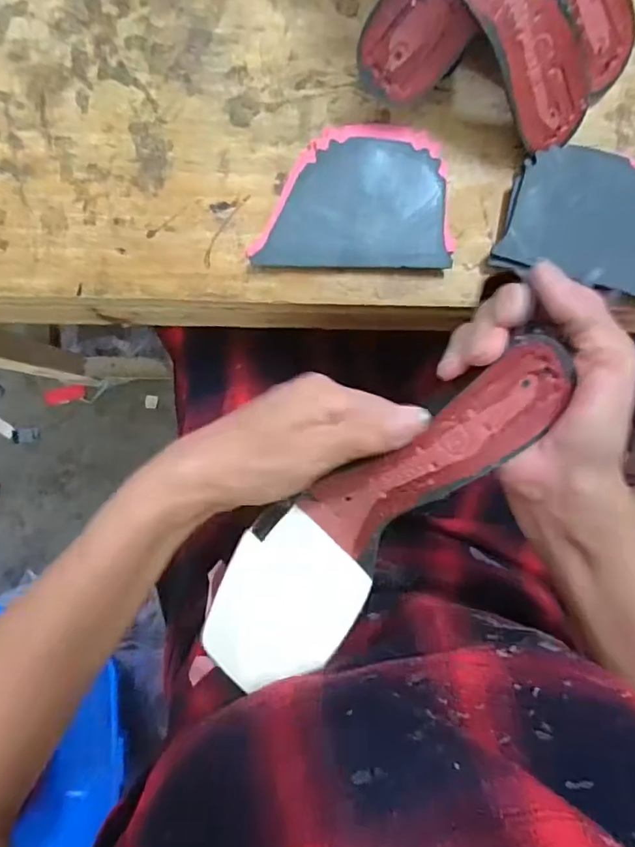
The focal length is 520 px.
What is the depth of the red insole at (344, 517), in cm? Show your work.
Endpoints: (539, 332), (218, 667)
Physical span: about 24.9 cm
Apparent span = sqrt((539 - 218)^2 + (667 - 332)^2) = 464 px
Distance from the camera = focal length * physical span / apparent span = 520 * 24.9 / 464 = 27.9 cm
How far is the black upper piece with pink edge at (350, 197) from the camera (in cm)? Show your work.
Endpoints: (249, 247), (453, 247)
Physical span: about 13.6 cm
Apparent span = 453 - 249 = 204 px
Distance from the camera = focal length * physical span / apparent span = 520 * 13.6 / 204 = 34.7 cm
